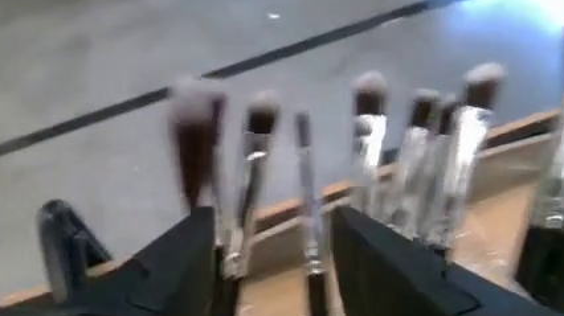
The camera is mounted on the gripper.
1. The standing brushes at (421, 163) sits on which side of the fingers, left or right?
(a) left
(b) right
(b) right
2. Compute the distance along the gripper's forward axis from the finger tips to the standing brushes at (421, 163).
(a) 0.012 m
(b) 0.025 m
(b) 0.025 m
